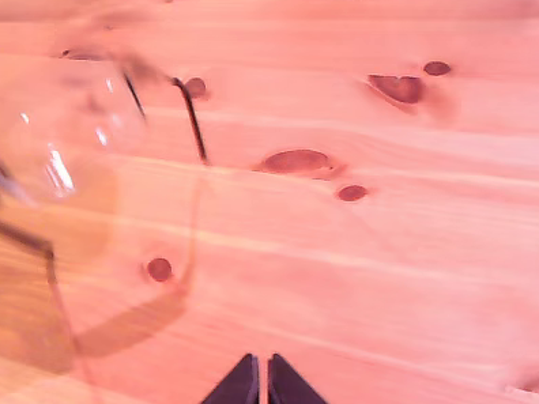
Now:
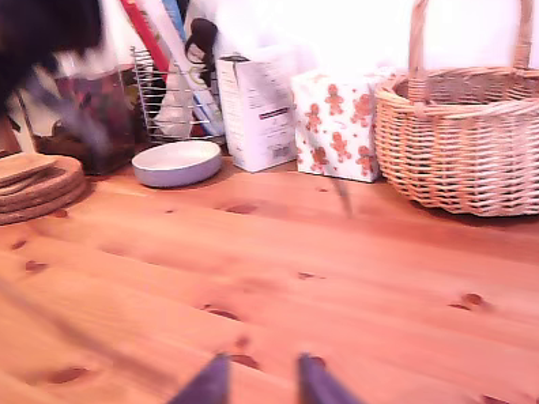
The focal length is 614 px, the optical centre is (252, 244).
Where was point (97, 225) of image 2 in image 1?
out of view
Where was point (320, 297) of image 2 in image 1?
[191, 17]
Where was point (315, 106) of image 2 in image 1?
out of view
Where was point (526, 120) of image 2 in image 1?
out of view
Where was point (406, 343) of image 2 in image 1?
[287, 43]
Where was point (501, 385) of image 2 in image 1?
[387, 61]
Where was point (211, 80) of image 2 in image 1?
out of view
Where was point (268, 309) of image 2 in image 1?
[136, 41]
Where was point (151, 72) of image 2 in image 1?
out of view
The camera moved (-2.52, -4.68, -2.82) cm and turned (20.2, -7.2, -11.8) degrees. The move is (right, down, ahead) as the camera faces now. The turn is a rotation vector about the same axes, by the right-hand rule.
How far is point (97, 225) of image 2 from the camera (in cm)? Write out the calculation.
Match in image 1: out of view, so can't triangulate
Depth ≈ 74.9 cm
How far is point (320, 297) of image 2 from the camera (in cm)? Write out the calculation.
Match in image 1: (191, 17)
Lens distortion: small
Without the rotation = (191, 17) rotated by (-20.2, 7.2, 11.8) degrees = (293, 243)
Parallax in y = 243 − 297 = -54 px
Pixels from centre = 243 − 244 = -1 px
Depth = (focal length × move down − pixels from centre × move ahead) ÷ parallax = (614 × (-4.68) − (-1) × (-2.82)) ÷ (-54) = (-2873.52 − 2.82) ÷ (-54) = -2876.34 ÷ (-54) = 53.3 cm
